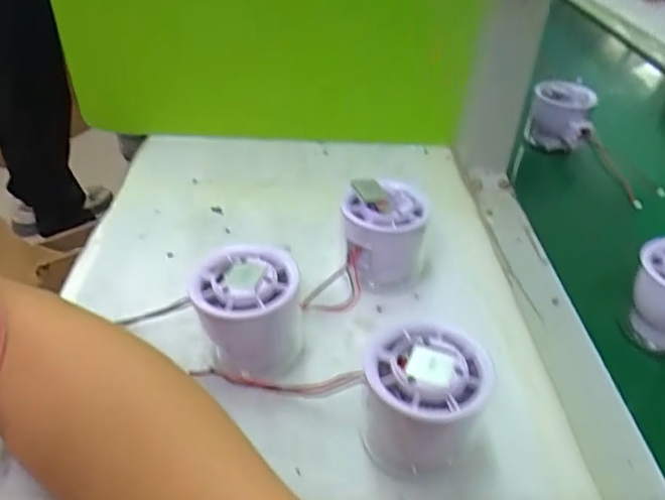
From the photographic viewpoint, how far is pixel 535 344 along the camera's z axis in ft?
1.177

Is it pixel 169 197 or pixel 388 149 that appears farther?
pixel 388 149

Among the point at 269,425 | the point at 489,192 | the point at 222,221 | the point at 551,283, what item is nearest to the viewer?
the point at 269,425

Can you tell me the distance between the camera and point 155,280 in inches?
15.83

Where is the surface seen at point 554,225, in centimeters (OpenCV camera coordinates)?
(24.6, -2.7, 62.5)

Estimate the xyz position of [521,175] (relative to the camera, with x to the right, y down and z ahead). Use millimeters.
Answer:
(213, -83, 635)

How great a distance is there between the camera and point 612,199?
0.588 metres

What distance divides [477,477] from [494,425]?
0.033 meters

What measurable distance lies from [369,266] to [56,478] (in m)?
0.205

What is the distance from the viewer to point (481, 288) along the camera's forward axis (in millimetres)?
378

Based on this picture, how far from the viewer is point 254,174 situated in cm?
48.9

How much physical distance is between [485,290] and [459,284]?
0.017m

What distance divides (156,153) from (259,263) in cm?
27.5

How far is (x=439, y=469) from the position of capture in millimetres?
265

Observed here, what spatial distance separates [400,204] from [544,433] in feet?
0.508

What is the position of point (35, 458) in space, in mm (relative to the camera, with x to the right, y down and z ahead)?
(-128, 90, 244)

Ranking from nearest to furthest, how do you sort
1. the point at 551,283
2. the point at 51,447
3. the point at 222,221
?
the point at 51,447 → the point at 551,283 → the point at 222,221

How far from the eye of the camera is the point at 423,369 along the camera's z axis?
0.251 m

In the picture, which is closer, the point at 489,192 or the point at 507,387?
the point at 507,387

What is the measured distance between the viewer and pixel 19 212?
178.1cm

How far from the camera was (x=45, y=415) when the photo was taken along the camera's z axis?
0.241m

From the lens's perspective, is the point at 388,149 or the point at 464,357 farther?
the point at 388,149

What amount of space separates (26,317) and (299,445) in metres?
0.142
